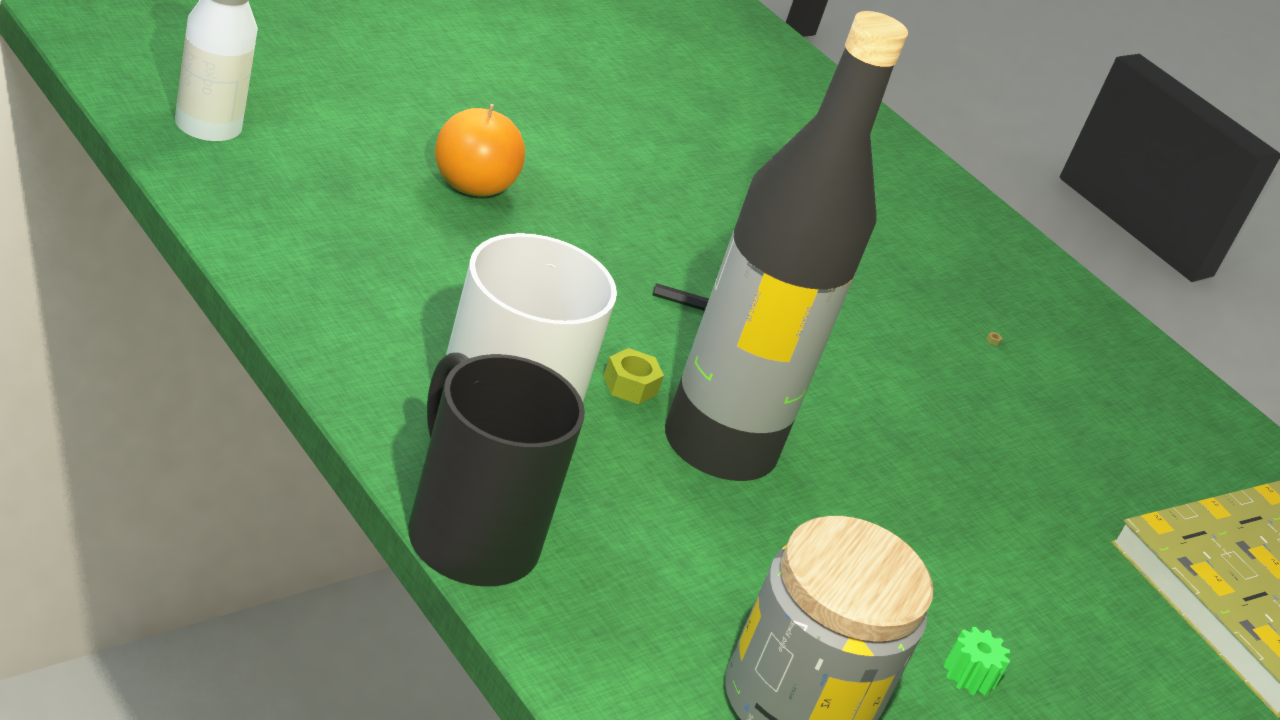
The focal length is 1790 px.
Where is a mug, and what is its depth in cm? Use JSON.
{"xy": [487, 477], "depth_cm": 93.4}
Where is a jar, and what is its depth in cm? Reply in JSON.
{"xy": [830, 625], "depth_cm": 88.8}
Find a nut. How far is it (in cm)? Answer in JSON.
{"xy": [633, 376], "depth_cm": 114.1}
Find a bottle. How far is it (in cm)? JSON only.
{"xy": [786, 273], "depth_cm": 102.0}
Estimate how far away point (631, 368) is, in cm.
116.5
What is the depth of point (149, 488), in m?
1.758
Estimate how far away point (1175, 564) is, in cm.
113.1
